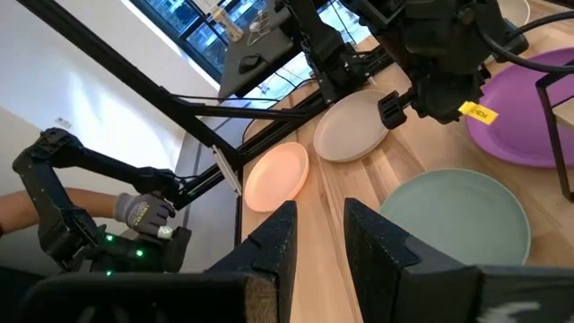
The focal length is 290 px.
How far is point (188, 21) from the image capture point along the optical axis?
11.072 ft

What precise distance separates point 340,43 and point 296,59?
421 mm

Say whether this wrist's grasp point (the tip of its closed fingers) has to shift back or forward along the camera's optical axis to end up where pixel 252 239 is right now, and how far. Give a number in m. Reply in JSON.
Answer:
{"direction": "back", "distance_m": 0.037}

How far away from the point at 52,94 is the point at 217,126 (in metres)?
2.76

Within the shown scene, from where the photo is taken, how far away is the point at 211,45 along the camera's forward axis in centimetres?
354.6

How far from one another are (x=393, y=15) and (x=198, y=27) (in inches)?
144.30

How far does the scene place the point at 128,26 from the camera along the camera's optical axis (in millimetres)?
3004

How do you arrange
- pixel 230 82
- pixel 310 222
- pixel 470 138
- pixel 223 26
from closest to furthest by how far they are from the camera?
pixel 470 138
pixel 310 222
pixel 230 82
pixel 223 26

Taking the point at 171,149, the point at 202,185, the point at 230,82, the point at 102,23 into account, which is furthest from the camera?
the point at 171,149

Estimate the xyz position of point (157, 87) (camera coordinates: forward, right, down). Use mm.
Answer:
(662, -308, -171)

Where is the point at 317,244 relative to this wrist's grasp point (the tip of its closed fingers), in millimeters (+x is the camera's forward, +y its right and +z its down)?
(406, 33, 127)

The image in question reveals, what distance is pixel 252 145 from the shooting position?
839 millimetres

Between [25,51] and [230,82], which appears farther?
[25,51]

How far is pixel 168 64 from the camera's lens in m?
3.26

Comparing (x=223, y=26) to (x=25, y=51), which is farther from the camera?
(x=25, y=51)

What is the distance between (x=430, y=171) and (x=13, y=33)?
11.895 feet

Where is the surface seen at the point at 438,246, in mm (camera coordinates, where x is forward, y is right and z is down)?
(387, 195, 112)

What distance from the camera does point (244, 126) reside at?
3.111 ft

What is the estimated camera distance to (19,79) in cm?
252.1

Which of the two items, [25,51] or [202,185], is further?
[25,51]

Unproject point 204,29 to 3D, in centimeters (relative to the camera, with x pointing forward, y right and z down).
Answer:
(346.1, -105.3, -158.8)

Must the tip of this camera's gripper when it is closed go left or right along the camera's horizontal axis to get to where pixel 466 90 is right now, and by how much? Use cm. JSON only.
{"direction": "right", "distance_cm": 18.1}

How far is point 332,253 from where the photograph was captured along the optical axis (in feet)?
1.59

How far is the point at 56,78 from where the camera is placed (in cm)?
273.8

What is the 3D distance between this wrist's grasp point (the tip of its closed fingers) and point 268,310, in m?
0.06

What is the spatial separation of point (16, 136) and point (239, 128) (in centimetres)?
263.1

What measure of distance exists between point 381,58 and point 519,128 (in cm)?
36.1
